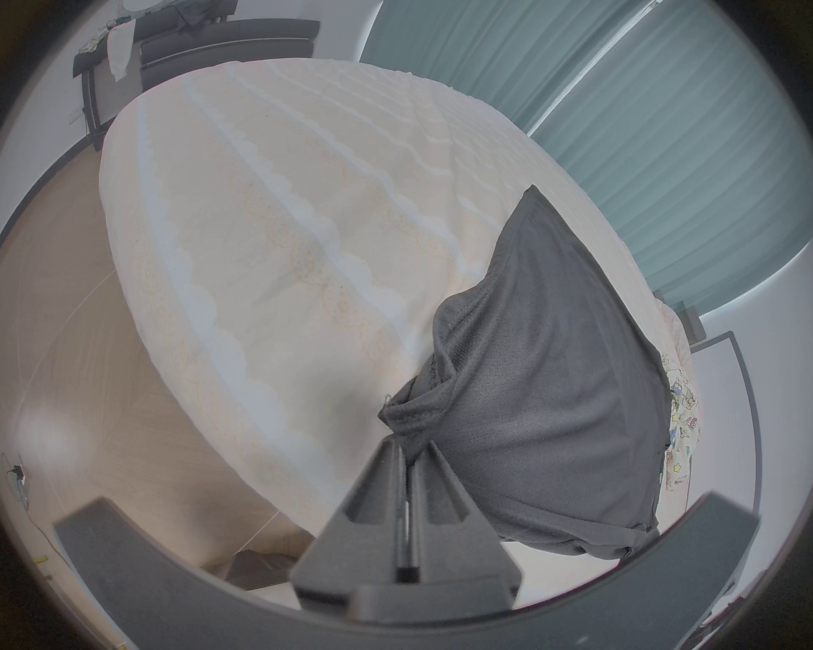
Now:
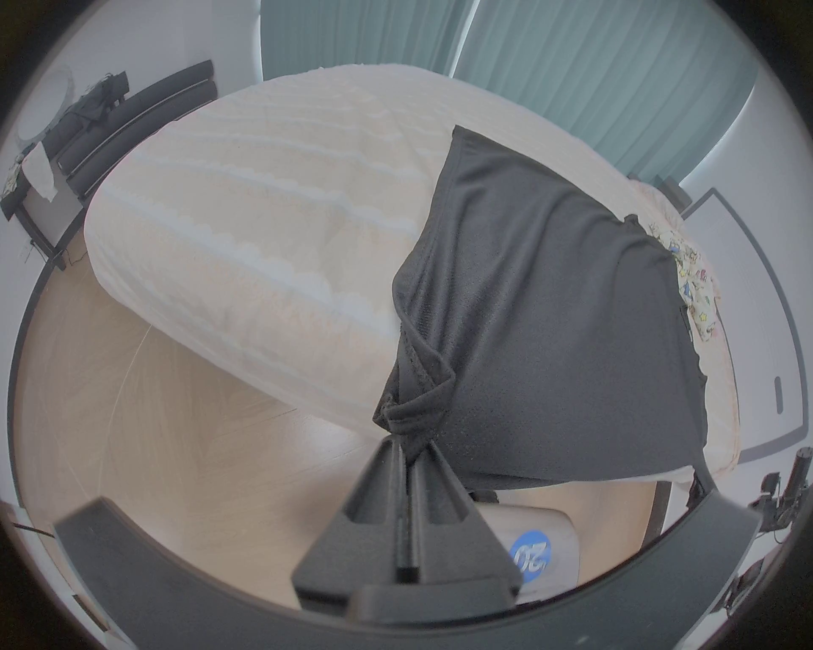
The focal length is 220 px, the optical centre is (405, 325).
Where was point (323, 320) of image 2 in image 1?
[221, 410]
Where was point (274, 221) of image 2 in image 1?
[229, 233]
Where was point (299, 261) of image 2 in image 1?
[224, 310]
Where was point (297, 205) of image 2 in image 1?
[269, 219]
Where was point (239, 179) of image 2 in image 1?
[234, 155]
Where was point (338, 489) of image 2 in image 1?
[244, 499]
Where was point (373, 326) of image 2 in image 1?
[278, 449]
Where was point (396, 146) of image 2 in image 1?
[437, 186]
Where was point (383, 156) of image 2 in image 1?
[415, 193]
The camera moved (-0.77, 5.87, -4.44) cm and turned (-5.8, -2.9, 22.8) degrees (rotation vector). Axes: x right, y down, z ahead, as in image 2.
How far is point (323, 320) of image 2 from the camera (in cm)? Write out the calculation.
In image 1: (221, 410)
Lens distortion: too large to triangulate
Estimated depth ≈ 12.6 cm
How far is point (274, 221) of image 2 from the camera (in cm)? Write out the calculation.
In image 1: (229, 233)
Lens distortion: too large to triangulate
Estimated depth ≈ 14.2 cm
